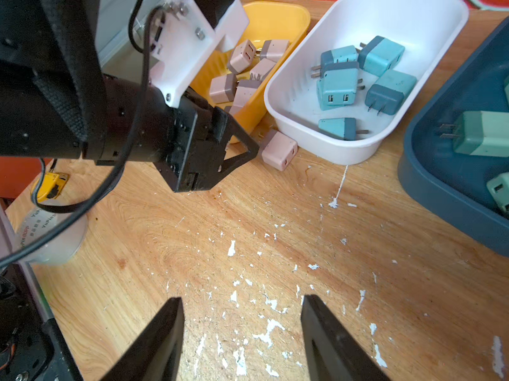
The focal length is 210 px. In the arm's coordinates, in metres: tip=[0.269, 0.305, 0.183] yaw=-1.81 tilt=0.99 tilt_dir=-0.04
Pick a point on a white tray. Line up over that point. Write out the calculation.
White tray: at (423, 24)
Spot straight below the gripper: (286, 309)
Error right in the image ≈ 0.230 m
Error up in the image ≈ 0.335 m
Image right, in the arm's axes = (cos(yaw), sin(yaw)) = (cos(-1.81), sin(-1.81)) = (-0.237, -0.972)
Image up, in the arm's axes = (-sin(yaw), cos(yaw)) = (0.972, -0.237)
Move = error right × image right + error up × image up = 0.230 × (-0.237, -0.972) + 0.335 × (0.972, -0.237) = (0.271, -0.303) m
New position = tip + move = (0.269, 0.305) + (0.271, -0.303) = (0.540, 0.002) m
Length of the move = √(0.271² + (-0.303)²) = 0.407 m
Lined up before the move (within 0.02 m)? 0.407 ≥ 0.02, so no
